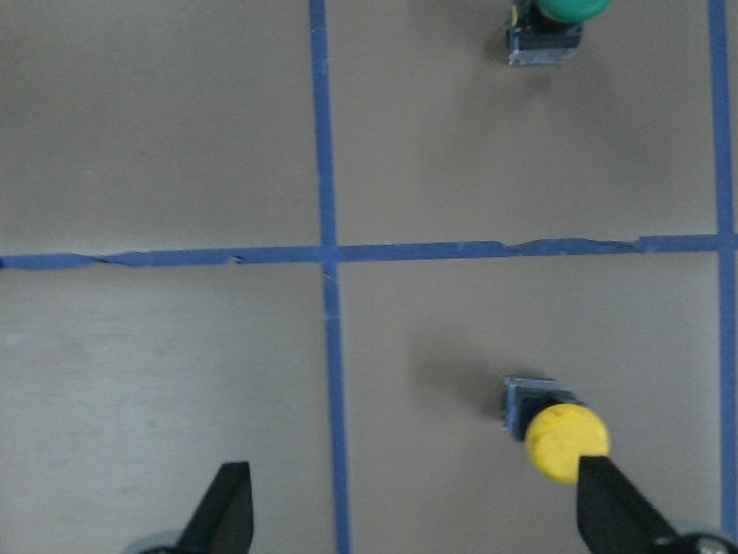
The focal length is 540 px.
Question: How far back from the lens is the spot at (703, 64), in cm? Just the number.
Answer: 31.3

Question: How far is the spot at (129, 76) located from the spot at (667, 471), in cm? Just the number.
Answer: 41.1

Question: how far apart the spot at (426, 236) and the spot at (703, 64)
Use cm. Just the number.
Answer: 19.1

Question: Tell me the distance from the viewpoint to the spot at (388, 395). Use cm. Just the number.
Answer: 33.3

Question: Any idea how far the spot at (388, 395) is from the spot at (664, 436), in cm? Just the number.
Answer: 17.0

Question: Give me the depth of the spot at (664, 436). Use cm. Just the number.
Answer: 32.6

Question: how far away is the spot at (129, 76) from the camera in this shot
Use cm. Just the number.
Answer: 33.2

